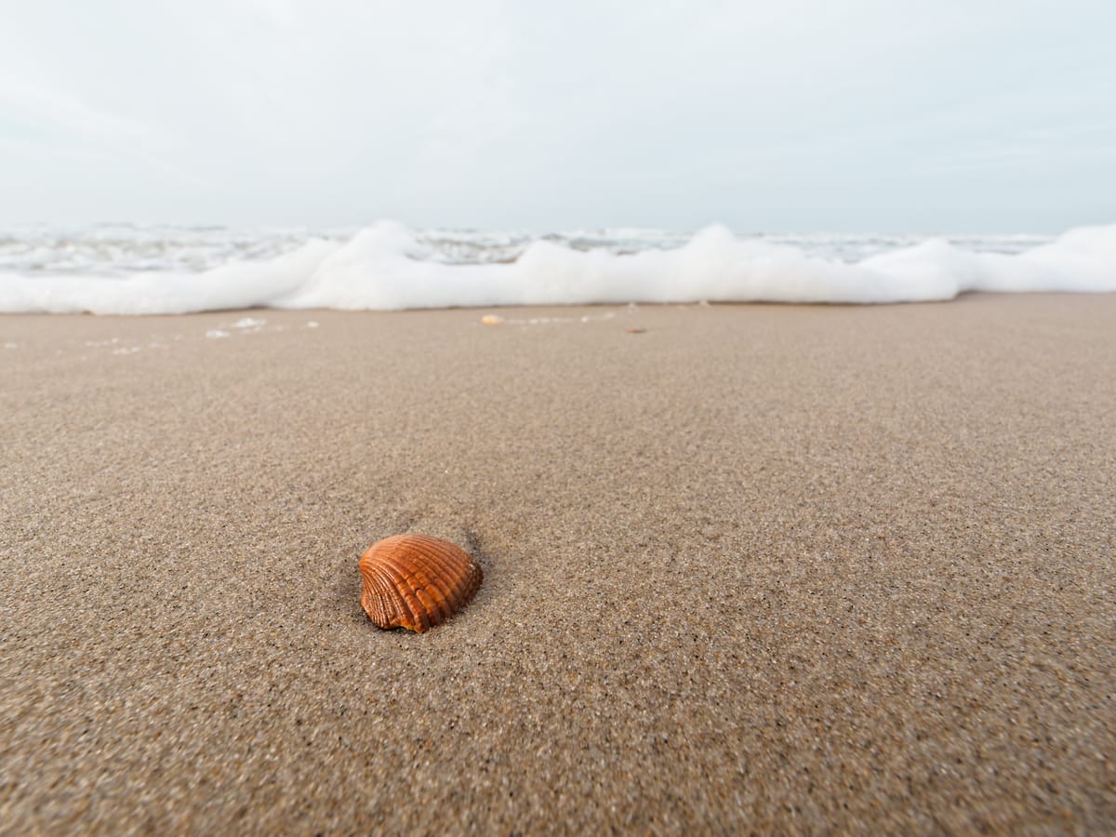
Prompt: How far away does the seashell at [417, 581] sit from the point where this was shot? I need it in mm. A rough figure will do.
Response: 179 millimeters

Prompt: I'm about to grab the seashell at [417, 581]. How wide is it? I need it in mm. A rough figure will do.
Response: 35 millimeters

